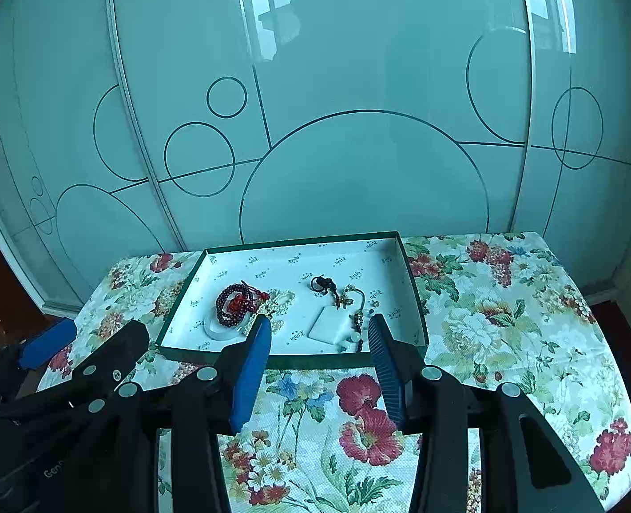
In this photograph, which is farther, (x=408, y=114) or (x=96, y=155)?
(x=96, y=155)

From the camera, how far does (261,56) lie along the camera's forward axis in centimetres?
32.6

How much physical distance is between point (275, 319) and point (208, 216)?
0.925 ft

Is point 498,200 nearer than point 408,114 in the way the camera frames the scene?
No

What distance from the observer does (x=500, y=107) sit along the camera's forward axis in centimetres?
32.8

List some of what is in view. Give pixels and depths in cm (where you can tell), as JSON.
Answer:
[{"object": "pale jade bangle", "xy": [217, 332]}, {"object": "cream pearl strand", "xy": [281, 300]}, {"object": "flowered cloth", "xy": [498, 322], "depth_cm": 28.8}, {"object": "white rectangular pendant", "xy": [327, 328], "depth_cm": 32.9}, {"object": "dark red bead bracelet", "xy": [233, 307]}]

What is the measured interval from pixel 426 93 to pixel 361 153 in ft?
0.486

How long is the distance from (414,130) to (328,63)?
0.170 metres

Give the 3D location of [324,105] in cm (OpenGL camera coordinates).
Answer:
(1.3, 23.0, -37.3)

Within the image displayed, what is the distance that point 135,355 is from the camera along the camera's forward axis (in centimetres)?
10.9

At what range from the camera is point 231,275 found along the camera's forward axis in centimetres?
44.5

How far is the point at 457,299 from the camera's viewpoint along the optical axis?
1.096 ft

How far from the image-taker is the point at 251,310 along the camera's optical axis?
1.173 ft

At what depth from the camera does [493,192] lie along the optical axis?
16.75 inches

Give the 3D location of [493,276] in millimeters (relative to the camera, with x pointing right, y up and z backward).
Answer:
(270, -30, -351)

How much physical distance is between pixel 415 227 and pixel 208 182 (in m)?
0.398

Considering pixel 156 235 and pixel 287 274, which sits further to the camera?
pixel 156 235

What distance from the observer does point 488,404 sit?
63mm
